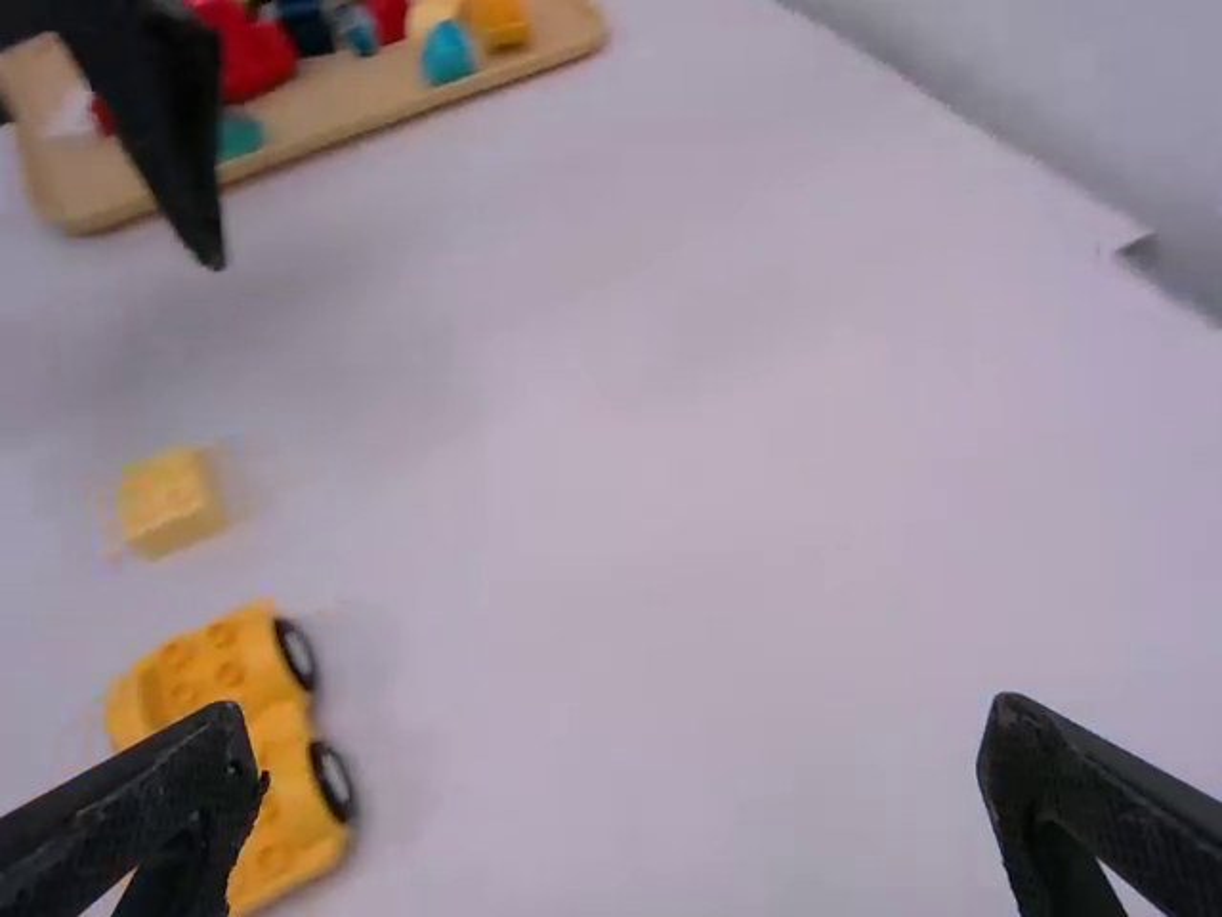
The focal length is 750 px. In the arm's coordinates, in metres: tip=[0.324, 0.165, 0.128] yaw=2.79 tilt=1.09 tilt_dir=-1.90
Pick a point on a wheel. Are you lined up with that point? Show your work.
Wheel: at (333, 778)
Spot straight below the gripper: (642, 899)
Offset right in the image ≈ -0.099 m
Offset up in the image ≈ 0.033 m
Image right, in the arm's axes = (cos(yaw), sin(yaw)) = (cos(2.79), sin(2.79)) = (-0.939, 0.344)
Image up, in the arm's axes = (-sin(yaw), cos(yaw)) = (-0.344, -0.939)
Move = offset right × image right + offset up × image up = -0.099 × (-0.939, 0.344) + 0.033 × (-0.344, -0.939) = (0.082, -0.065) m
Target = tip + move = (0.324, 0.165) + (0.082, -0.065) = (0.406, 0.100) m
Distance to move = √(0.082² + (-0.065)²) = 0.105 m
Lined up (within 0.02 m)? 0.105 ≥ 0.02, so no
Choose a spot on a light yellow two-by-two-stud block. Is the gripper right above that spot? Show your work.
Light yellow two-by-two-stud block: at (172, 507)
Spot straight below the gripper: (642, 899)
Offset right in the image ≈ -0.183 m
Offset up in the image ≈ 0.133 m
Image right, in the arm's axes = (cos(yaw), sin(yaw)) = (cos(2.79), sin(2.79)) = (-0.939, 0.344)
Image up, in the arm's axes = (-sin(yaw), cos(yaw)) = (-0.344, -0.939)
Move = offset right × image right + offset up × image up = -0.183 × (-0.939, 0.344) + 0.133 × (-0.344, -0.939) = (0.126, -0.188) m
Target = tip + move = (0.324, 0.165) + (0.126, -0.188) = (0.450, -0.023) m
Distance to move = √(0.126² + (-0.188)²) = 0.226 m
Lined up (within 0.02 m)? 0.226 ≥ 0.02, so no
